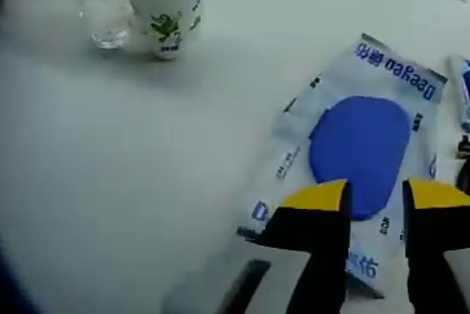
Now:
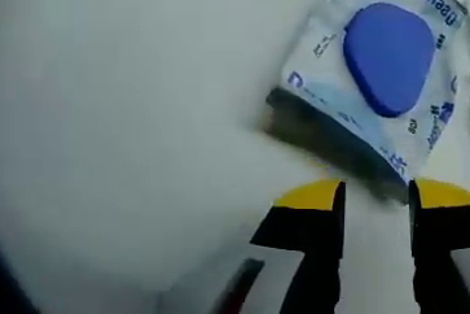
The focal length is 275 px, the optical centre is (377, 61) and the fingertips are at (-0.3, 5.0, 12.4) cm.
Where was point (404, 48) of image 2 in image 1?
[375, 141]
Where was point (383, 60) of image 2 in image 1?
[351, 164]
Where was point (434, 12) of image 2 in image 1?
[409, 89]
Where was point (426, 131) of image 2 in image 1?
[398, 229]
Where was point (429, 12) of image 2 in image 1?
[403, 91]
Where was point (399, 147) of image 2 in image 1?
[370, 249]
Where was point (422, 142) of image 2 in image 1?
[394, 241]
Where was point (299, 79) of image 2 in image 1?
[265, 209]
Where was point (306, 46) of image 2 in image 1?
[268, 173]
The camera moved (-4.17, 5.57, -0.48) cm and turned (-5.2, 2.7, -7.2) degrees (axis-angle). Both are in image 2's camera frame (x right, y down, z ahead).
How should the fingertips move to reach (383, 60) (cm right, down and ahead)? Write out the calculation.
Same point in image 1: (351, 164)
Lens distortion: too large to triangulate
Estimated depth: about 20.0 cm
Right of the camera = (x - centre x) * depth / focal length = (383 - 377) * 20.0 / 275 = 0.4 cm
Down from the camera = (y - centre y) * depth / focal length = (60 - 61) * 20.0 / 275 = -0.1 cm
From the fingertips = (right, down, depth) - fingertips = (0.4, -0.1, 20.0) - (-0.3, 5.0, 12.4) = (0.7, -5.1, 7.6) cm
Between the fingers? no
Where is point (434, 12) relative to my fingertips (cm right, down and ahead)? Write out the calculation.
Same point in image 1: (409, 89)
Lens distortion: small
With the camera's turn undone = (409, 89) rotated by (5.2, -2.7, 7.2) degrees = (394, 67)
Parallax in y = 67 - 12 = 55 px
Pixels from centre = 67 - 61 = 6 px
Depth = (focal length * move down - pixels from centre * move ahead) / parallax = (275 * 5.57 - 6 * (-0.48)) / 55 = (1531.75 - (-2.88)) / 55 = 1534.63 / 55 = 27.9 cm
Right of the camera: about 5.9 cm
Down from the camera: about -5.1 cm
From the fingertips = (right, down, depth) - fingertips = (5.9, -5.1, 27.9) - (-0.3, 5.0, 12.4) = (6.2, -10.1, 15.5) cm
Between the fingers? no
